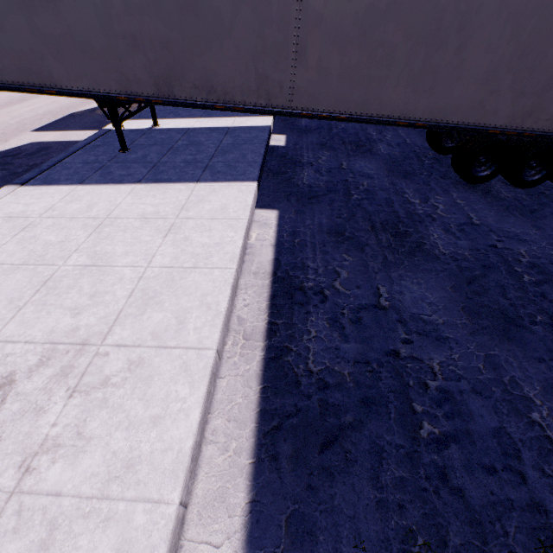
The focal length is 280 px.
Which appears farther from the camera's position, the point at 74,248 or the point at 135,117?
the point at 135,117

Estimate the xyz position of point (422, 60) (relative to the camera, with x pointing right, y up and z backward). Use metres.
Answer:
(2.88, 4.28, -5.47)

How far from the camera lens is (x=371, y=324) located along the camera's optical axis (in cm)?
380

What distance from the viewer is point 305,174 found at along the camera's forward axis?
285 inches

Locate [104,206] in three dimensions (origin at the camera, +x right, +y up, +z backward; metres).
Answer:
(-3.19, 1.31, -5.14)

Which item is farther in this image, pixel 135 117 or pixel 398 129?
pixel 398 129

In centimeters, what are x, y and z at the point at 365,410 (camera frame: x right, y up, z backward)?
(96, -144, -297)

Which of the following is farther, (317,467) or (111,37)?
(111,37)

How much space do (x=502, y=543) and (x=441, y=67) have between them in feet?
24.0

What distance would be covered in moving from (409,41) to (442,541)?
742 centimetres

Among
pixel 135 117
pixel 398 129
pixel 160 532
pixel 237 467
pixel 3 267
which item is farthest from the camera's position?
pixel 398 129

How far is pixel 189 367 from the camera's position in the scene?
2.72 m

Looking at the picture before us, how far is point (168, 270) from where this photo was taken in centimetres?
379

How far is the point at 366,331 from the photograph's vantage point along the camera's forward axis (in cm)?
372

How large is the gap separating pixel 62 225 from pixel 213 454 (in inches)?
176

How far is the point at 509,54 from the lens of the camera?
534 centimetres

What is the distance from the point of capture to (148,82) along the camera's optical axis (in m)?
6.00

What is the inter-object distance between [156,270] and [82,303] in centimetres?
93

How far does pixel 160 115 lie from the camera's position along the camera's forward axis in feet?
32.2

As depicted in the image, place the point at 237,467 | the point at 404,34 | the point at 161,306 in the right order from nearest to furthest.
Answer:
the point at 237,467
the point at 161,306
the point at 404,34

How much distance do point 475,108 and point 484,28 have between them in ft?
4.51

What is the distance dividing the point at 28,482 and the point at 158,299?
1.87 metres

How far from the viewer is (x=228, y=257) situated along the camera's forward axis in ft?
12.9
